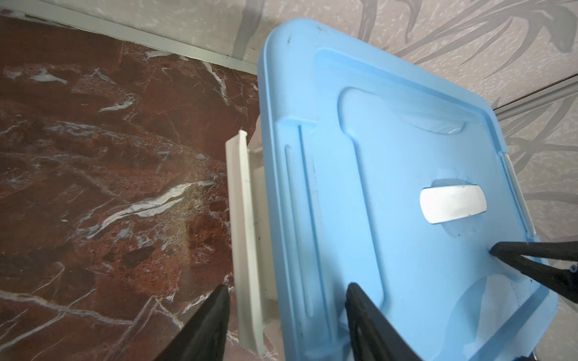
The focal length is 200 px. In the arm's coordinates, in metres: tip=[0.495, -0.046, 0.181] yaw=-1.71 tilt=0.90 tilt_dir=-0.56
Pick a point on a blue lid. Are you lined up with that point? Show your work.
Blue lid: at (374, 132)
Spot straight below the gripper: (286, 296)
Error right in the image ≈ 0.060 m
Error up in the image ≈ 0.091 m
Image right, in the arm's axes = (cos(yaw), sin(yaw)) = (cos(-1.71), sin(-1.71)) = (-0.139, -0.990)
Image up, in the arm's axes = (-sin(yaw), cos(yaw)) = (0.990, -0.139)
Move = error right · image right + error up · image up = 0.060 · (-0.139, -0.990) + 0.091 · (0.990, -0.139) = (0.082, -0.072) m
Goal = tip + move = (0.495, -0.046) + (0.082, -0.072) = (0.577, -0.118) m
Distance to move = √(0.082² + (-0.072)²) = 0.109 m
Lined up (within 0.02 m)? 0.109 ≥ 0.02, so no
